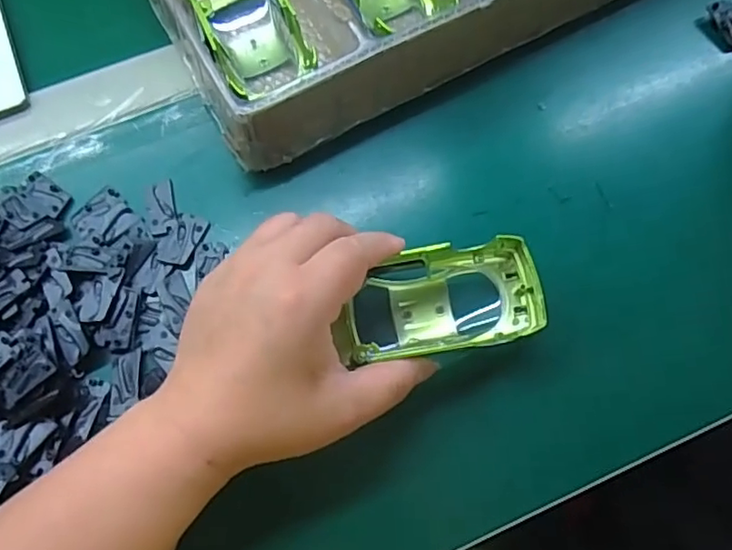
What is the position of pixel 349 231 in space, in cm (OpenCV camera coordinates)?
(-0.8, -2.2, 28.9)

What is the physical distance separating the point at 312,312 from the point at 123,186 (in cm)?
16.8

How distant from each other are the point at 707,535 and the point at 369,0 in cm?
51.8

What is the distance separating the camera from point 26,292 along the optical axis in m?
0.31

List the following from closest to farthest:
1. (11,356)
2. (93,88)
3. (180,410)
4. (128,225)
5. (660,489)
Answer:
(180,410)
(11,356)
(128,225)
(93,88)
(660,489)

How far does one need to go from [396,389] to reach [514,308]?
81 mm

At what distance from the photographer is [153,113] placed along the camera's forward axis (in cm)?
36.3

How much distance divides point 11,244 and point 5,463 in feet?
0.39

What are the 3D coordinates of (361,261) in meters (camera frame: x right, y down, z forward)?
(-0.002, -0.006, 0.274)

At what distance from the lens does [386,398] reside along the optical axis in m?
0.28

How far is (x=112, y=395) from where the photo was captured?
1.005 ft

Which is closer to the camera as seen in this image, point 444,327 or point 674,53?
point 444,327

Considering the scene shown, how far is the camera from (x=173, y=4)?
328 millimetres

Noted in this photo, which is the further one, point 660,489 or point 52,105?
point 660,489

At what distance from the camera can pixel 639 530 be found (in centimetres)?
54.9

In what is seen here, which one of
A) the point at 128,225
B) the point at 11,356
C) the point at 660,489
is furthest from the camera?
the point at 660,489

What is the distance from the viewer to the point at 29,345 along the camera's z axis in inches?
11.97

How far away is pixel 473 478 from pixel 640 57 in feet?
0.97

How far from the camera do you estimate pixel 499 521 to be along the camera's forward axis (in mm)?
300

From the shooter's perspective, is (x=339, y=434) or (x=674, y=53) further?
(x=674, y=53)

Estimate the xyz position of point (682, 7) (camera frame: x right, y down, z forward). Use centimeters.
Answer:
(21.5, -18.2, 40.4)

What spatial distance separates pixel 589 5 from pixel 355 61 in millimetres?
178

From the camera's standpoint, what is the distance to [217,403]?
25.1 centimetres
